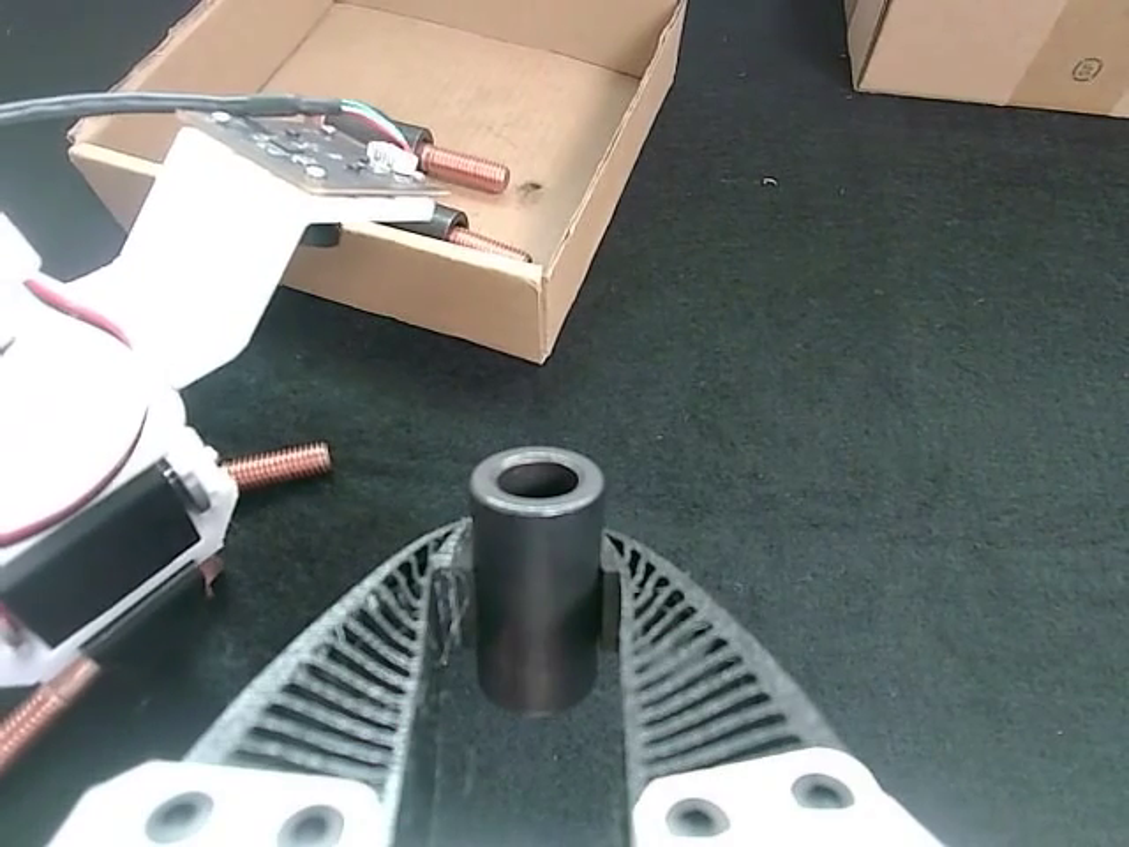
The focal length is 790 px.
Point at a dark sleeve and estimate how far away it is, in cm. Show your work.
Position in the image: (533, 625)
Edge pixels: (537, 447), (537, 715)
Size in pixels = 715 - 447 = 268 px
True size ~ 4.2 cm
Distance = focal length * true size / size in pixels = 790 * 4.2 / 268 = 12.4 cm
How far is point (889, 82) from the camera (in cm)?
32.5
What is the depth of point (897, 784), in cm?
19.6
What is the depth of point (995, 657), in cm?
21.3
